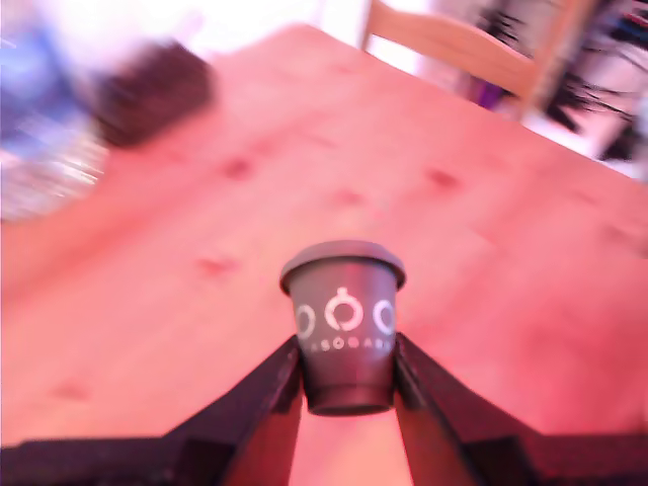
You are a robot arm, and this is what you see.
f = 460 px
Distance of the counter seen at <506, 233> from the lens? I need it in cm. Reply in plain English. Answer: Close to 46.7 cm.
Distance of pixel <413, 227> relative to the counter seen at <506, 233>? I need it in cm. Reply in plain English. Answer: Somewhere around 9.4 cm.
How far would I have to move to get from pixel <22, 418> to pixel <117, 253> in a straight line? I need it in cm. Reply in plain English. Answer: I get 15.7 cm.
